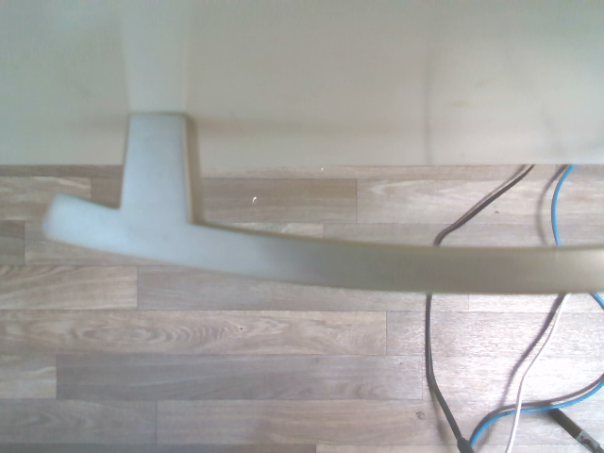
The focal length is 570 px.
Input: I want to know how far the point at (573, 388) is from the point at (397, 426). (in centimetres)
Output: 26.1 cm
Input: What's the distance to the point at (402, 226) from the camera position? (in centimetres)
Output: 84.0 cm
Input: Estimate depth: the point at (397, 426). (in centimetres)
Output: 83.4 cm
